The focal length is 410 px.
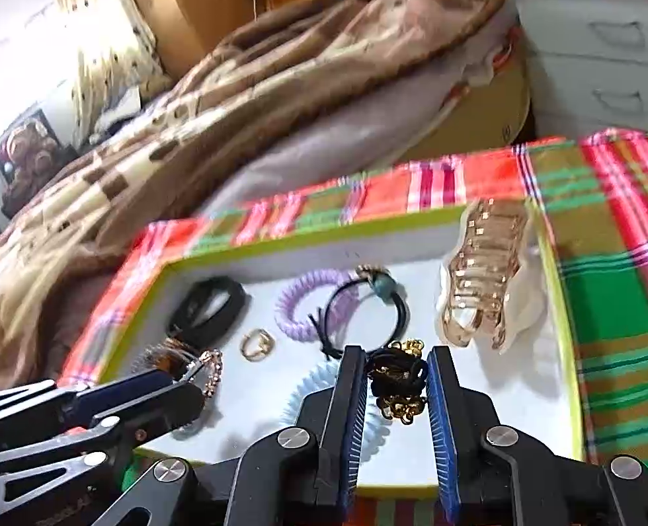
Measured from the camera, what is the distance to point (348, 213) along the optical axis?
0.304 m

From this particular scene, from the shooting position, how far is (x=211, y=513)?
0.066 m

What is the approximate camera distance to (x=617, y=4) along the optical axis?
0.448 meters

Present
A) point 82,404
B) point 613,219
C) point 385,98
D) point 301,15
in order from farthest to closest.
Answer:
1. point 301,15
2. point 385,98
3. point 613,219
4. point 82,404

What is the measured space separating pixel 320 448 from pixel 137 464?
204mm

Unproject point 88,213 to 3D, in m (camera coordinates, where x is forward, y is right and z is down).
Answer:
(0.789, -0.525, -0.105)

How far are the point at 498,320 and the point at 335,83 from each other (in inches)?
20.28

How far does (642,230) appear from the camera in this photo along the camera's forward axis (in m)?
0.182

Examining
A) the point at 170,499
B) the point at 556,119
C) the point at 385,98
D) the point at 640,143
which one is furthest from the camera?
the point at 556,119

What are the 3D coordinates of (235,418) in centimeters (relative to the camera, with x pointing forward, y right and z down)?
(21.2, -5.2, 8.6)

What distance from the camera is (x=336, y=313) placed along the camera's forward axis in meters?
0.231

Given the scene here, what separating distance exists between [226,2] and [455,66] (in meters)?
1.556

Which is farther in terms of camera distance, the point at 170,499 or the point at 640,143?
the point at 640,143

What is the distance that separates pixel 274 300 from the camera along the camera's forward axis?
0.272 metres

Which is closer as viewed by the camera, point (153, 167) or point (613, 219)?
point (613, 219)

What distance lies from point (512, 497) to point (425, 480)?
0.103 metres

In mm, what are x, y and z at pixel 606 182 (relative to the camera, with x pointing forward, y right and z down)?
(219, 184, -55)

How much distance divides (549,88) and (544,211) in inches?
24.72

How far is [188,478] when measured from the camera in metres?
0.068

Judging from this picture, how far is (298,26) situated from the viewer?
44.88 inches

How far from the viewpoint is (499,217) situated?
17.8 cm

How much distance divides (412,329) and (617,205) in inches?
5.92

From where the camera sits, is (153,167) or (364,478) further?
(153,167)
